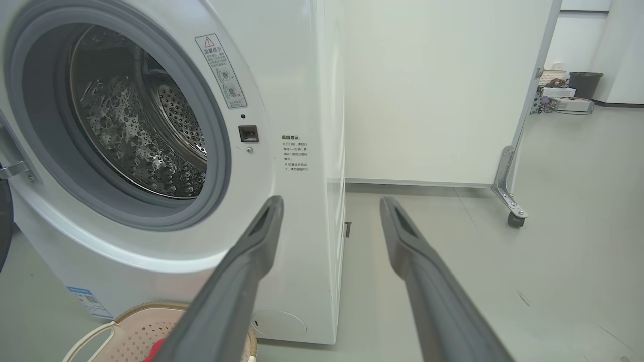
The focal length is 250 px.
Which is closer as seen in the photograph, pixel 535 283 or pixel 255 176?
pixel 255 176

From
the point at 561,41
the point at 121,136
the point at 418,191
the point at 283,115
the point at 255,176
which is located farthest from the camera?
the point at 561,41

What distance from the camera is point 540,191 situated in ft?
3.007

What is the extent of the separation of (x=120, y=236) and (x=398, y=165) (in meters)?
0.787

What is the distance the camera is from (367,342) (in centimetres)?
47.9

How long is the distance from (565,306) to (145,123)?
1.059 meters

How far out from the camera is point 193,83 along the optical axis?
0.256m

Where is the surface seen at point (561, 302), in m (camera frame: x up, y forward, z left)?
(-0.273, 0.523, -0.539)

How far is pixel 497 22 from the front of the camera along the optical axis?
2.042 feet

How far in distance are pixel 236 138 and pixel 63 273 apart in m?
0.472

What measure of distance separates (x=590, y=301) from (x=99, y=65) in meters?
1.122

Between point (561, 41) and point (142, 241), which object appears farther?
point (561, 41)

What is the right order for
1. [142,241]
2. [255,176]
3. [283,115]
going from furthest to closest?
[142,241] > [255,176] > [283,115]

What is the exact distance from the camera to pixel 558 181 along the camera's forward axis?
0.971 meters

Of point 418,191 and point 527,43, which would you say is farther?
point 418,191

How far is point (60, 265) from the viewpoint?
428 millimetres

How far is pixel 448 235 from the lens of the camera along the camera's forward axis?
0.741 meters

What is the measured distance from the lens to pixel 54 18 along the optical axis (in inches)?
9.33

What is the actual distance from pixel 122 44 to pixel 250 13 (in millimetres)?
452

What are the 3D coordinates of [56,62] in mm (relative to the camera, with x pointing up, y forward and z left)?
(156, 306, 348)

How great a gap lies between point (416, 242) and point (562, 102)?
2787 mm

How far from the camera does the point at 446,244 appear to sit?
2.319ft

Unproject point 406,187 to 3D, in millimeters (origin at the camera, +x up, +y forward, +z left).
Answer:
(-29, 1001, -350)
